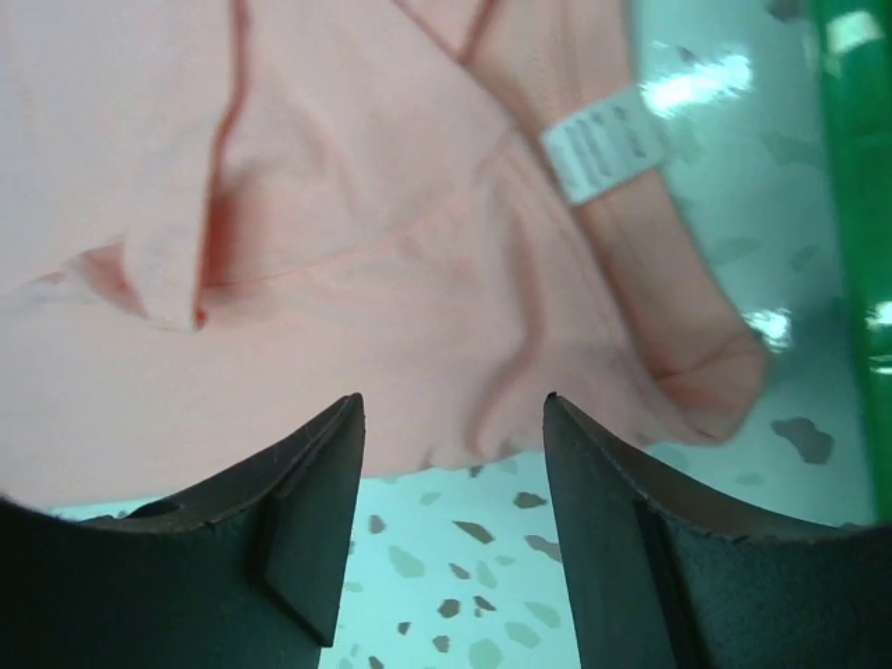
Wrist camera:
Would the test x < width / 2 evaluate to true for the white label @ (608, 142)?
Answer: no
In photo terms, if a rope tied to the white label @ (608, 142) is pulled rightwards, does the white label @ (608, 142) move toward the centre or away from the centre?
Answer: away from the centre
